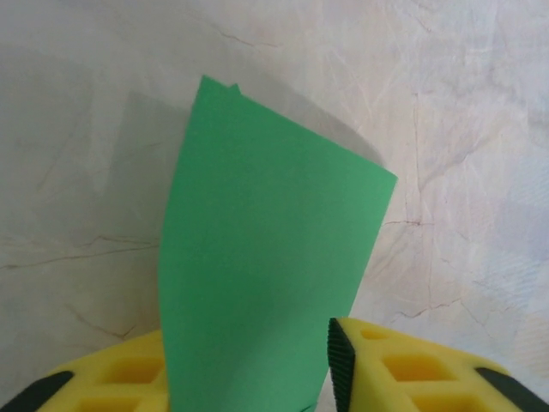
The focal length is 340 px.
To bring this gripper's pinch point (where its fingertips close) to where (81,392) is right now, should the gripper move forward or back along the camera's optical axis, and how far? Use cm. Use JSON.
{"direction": "back", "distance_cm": 3.5}

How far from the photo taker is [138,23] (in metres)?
0.071

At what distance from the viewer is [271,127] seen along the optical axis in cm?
9.5

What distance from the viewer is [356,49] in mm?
109

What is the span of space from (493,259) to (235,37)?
224 mm

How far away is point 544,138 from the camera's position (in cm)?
22.6

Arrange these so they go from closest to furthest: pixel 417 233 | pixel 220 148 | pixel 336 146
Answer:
1. pixel 220 148
2. pixel 336 146
3. pixel 417 233

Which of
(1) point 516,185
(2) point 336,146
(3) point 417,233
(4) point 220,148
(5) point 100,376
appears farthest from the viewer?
(1) point 516,185

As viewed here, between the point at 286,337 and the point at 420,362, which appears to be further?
the point at 286,337

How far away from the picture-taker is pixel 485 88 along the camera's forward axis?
0.164m

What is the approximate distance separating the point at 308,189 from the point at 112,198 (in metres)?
0.057

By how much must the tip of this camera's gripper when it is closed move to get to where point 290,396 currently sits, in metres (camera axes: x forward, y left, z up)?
(0.035, -0.007, -0.037)

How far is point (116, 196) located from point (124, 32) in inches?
1.39

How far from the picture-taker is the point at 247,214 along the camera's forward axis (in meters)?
0.096

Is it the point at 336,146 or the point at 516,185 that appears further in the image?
the point at 516,185

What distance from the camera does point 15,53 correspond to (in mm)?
61

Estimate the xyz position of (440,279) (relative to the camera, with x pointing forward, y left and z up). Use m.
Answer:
(0.183, -0.093, -0.039)

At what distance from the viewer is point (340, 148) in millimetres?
112

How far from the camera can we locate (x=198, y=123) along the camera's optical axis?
3.30 inches

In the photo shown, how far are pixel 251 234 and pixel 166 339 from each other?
3.7 centimetres

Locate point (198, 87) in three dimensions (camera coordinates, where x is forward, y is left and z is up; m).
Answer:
(0.081, 0.017, 0.029)

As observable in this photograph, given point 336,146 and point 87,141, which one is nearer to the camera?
point 87,141

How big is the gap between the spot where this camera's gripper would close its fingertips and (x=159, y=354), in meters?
0.033

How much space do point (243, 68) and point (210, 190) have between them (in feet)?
0.109

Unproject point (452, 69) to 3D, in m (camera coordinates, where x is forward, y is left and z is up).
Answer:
(0.144, -0.079, 0.059)

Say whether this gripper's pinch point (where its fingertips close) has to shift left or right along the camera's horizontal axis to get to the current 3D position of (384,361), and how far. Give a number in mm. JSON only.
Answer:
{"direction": "right", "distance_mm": 23}

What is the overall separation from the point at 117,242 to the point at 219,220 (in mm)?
26
